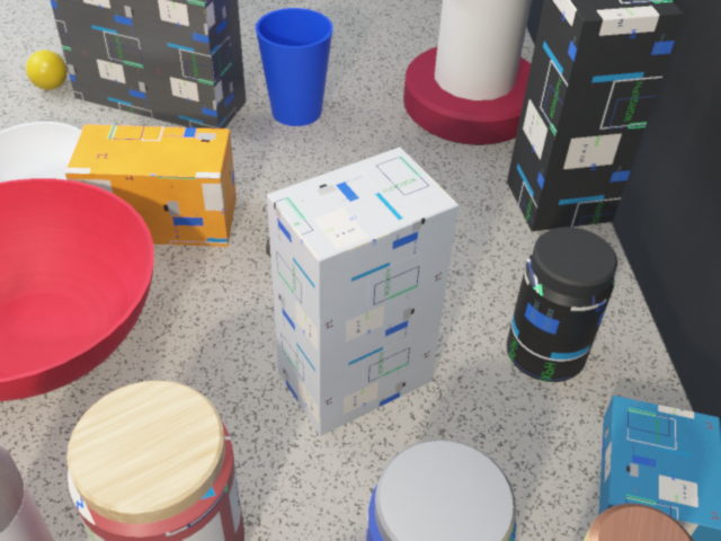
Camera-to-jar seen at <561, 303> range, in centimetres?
54.9
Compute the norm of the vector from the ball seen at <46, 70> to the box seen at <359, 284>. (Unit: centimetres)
50.7
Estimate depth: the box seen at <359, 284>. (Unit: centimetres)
48.4
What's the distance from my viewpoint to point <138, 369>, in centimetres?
61.2
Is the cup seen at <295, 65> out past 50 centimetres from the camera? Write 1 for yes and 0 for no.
1
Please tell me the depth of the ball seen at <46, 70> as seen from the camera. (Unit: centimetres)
82.5
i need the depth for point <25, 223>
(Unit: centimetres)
65.8
